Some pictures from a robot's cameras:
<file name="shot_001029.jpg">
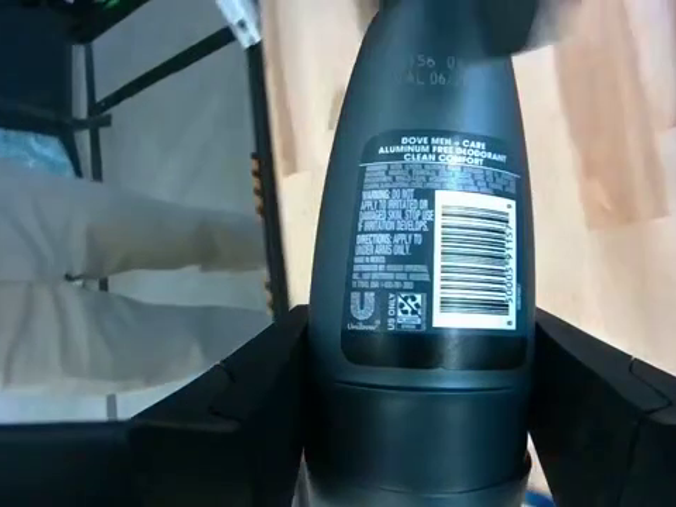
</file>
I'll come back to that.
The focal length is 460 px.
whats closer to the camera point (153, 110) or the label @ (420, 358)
the label @ (420, 358)
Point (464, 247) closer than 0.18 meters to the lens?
yes
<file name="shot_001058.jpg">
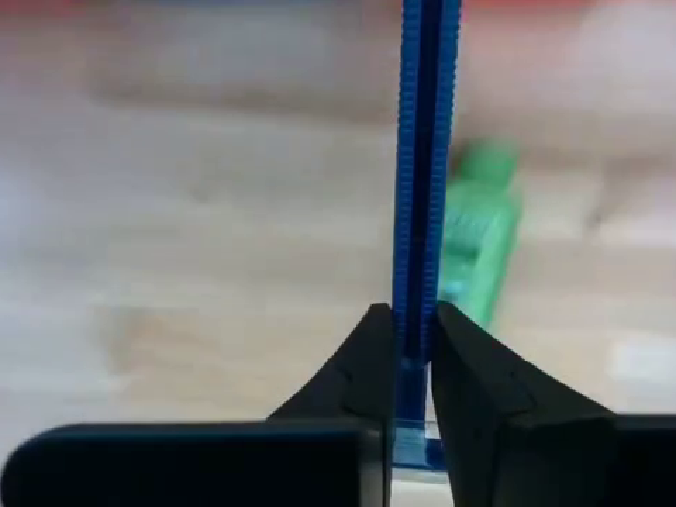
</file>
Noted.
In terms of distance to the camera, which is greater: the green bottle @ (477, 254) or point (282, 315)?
point (282, 315)
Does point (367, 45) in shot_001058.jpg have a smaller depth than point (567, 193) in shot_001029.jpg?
yes
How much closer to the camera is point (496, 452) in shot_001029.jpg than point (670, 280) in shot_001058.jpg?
0.135 meters
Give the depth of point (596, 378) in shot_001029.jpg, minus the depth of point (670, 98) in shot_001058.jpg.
-0.126 meters
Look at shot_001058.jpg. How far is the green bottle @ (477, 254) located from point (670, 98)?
about 0.120 meters
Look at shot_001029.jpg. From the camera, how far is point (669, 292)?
about 0.235 meters
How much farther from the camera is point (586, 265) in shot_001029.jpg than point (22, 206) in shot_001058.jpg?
0.060 meters
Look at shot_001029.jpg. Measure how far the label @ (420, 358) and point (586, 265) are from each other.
about 0.232 meters
